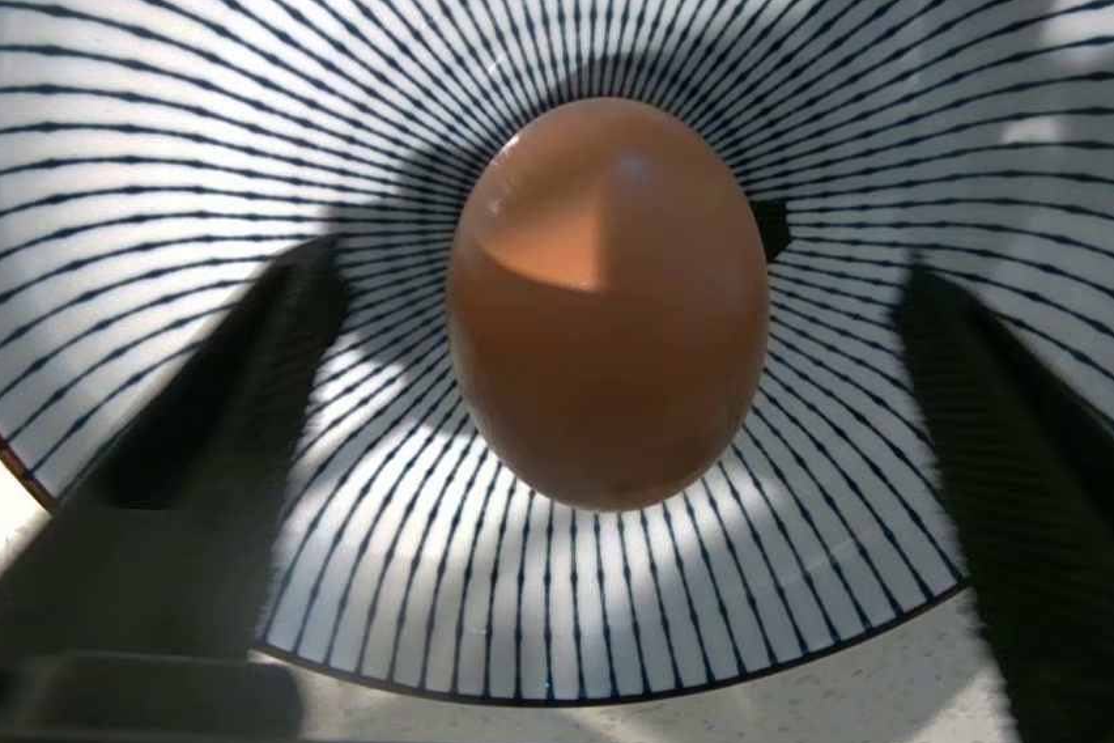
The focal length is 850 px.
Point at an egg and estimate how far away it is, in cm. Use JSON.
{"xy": [607, 302], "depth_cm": 9.7}
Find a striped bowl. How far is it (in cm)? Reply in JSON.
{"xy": [92, 46], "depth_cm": 10.8}
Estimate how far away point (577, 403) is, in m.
0.10
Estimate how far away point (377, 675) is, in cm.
15.5
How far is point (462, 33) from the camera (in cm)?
11.5
